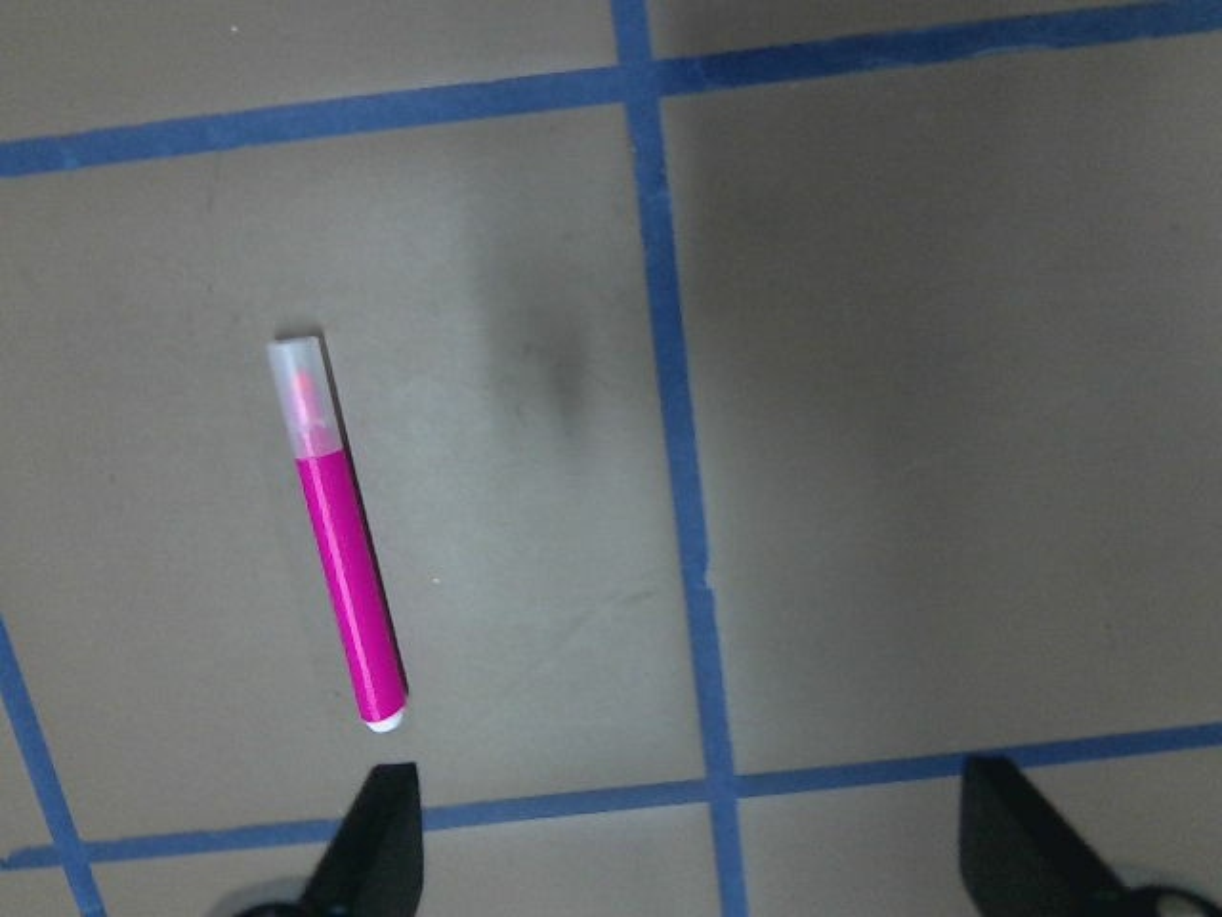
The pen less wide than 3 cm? yes
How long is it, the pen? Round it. 13 cm
